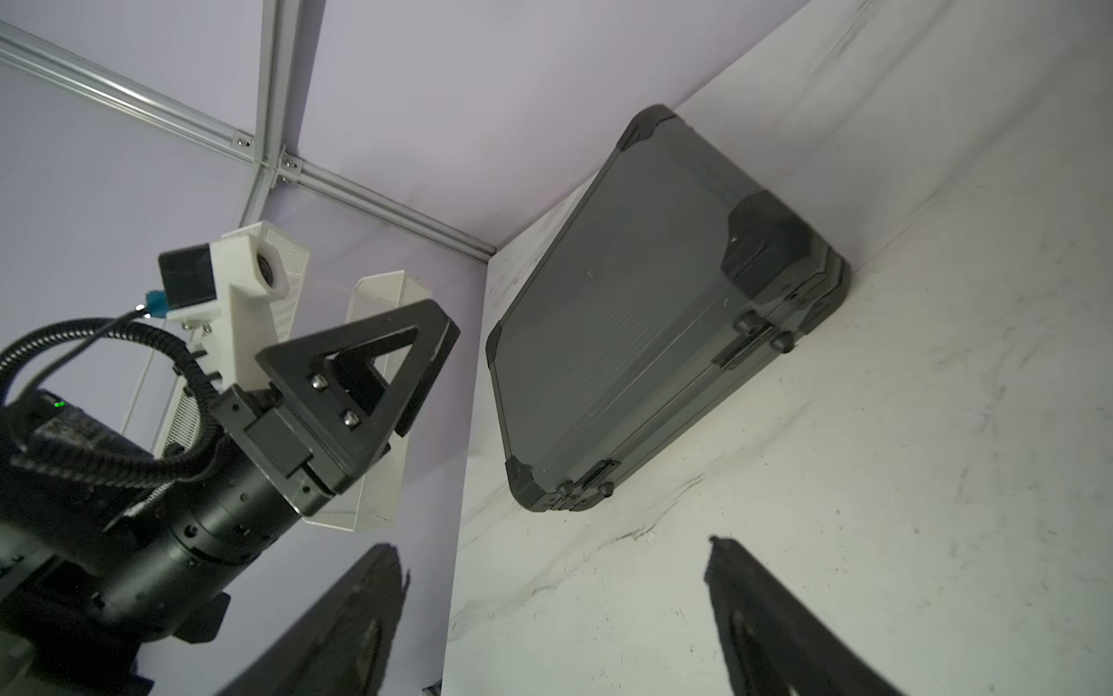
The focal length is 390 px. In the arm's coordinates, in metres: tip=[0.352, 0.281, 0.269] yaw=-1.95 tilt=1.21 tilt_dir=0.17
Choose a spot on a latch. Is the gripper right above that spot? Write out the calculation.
Latch: pixel (749, 341)
Going straight down, the gripper lands at: (897, 559)
Offset right in the picture ≈ -0.028 m
Offset up in the picture ≈ 0.125 m
Picture right, in the arm's axes = (cos(yaw), sin(yaw)) = (cos(-1.95), sin(-1.95)) = (-0.370, -0.929)
Picture up, in the arm's axes = (-sin(yaw), cos(yaw)) = (0.929, -0.370)
Move = offset right × picture right + offset up × picture up = -0.028 × (-0.370, -0.929) + 0.125 × (0.929, -0.370) = (0.126, -0.020) m
Target = tip + move = (0.352, 0.281) + (0.126, -0.020) = (0.478, 0.261) m
Length of the move = √(0.126² + (-0.020)²) = 0.128 m
Lined up (within 0.02 m)? 0.128 ≥ 0.02, so no
